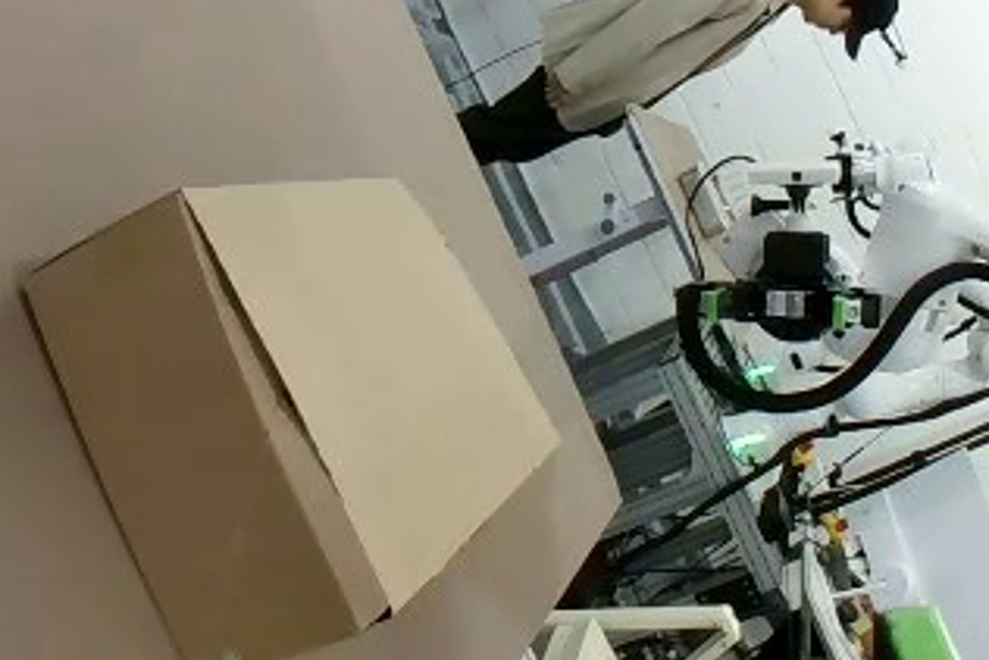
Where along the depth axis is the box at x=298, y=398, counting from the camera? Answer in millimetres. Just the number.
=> 419
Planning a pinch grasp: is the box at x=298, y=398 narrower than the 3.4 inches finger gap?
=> no
